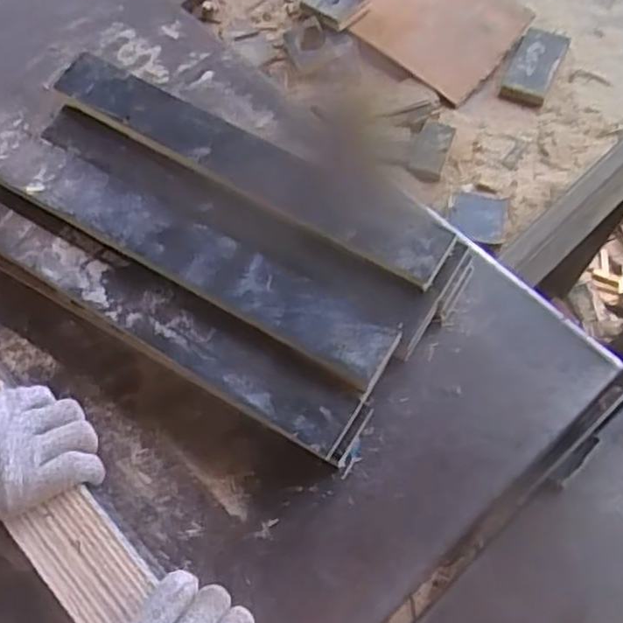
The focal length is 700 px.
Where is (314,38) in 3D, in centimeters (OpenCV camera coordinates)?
(0.3, -30.6, 79.6)

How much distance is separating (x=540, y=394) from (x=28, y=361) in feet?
1.38

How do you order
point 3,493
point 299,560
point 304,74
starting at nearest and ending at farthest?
point 3,493
point 299,560
point 304,74

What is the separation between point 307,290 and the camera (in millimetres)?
516

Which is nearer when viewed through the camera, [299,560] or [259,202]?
[299,560]

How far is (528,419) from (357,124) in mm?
377

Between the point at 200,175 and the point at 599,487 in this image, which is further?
the point at 200,175

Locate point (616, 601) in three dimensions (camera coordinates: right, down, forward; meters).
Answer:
(0.209, 0.200, 0.482)

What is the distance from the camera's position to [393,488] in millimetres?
523

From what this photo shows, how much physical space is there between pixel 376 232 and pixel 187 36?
33.9 cm

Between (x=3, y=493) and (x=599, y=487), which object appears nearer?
(x=3, y=493)

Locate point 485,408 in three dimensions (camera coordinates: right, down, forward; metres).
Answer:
(0.133, 0.075, 0.541)

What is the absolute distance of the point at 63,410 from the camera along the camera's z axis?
0.50 m

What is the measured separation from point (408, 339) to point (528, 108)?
0.35 m

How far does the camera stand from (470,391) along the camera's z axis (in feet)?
1.79

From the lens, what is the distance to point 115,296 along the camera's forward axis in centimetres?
54.1

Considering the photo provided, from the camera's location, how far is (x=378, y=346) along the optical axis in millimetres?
489

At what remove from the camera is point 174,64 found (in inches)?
27.84

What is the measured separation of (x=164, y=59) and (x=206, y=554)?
48.8 cm

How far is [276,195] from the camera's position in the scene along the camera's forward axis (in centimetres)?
57.6

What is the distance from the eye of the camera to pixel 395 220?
55.0cm

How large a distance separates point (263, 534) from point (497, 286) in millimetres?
271

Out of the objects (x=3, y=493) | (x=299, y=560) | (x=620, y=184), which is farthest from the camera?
(x=620, y=184)
